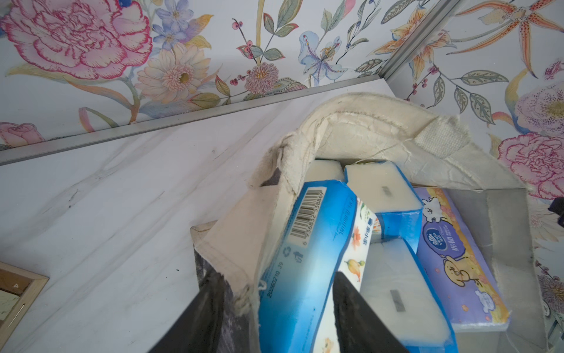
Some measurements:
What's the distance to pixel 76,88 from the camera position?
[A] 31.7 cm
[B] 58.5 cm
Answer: [A]
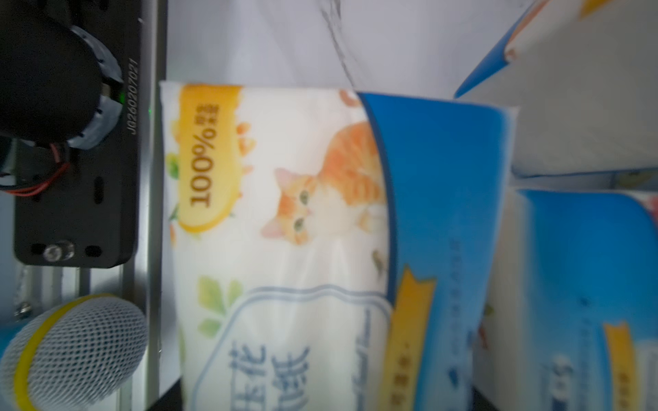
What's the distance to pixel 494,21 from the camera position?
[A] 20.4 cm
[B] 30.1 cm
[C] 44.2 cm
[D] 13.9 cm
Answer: [D]
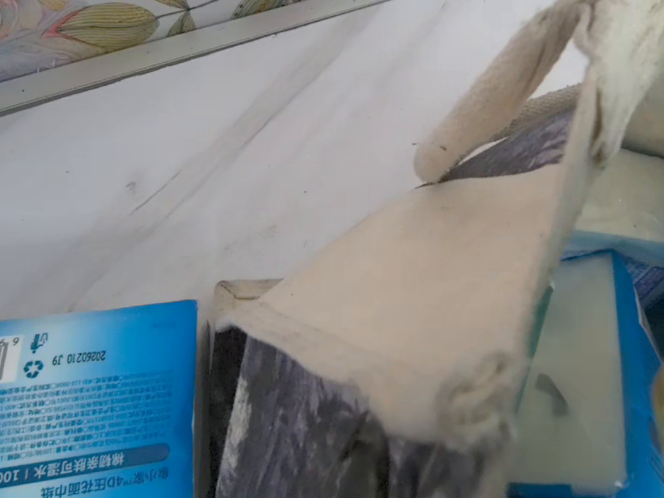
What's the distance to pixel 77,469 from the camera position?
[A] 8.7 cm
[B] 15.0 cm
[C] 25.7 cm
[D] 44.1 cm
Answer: [C]
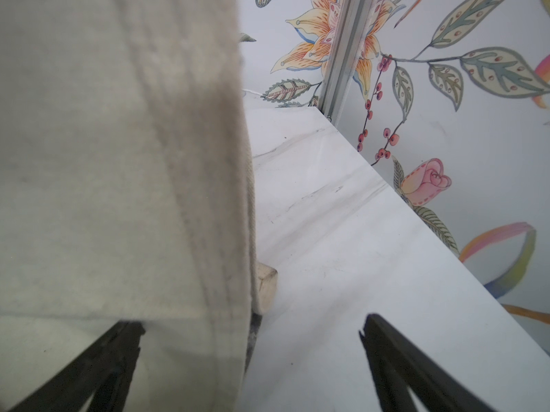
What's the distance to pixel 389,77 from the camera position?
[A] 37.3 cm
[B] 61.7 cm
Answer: [A]
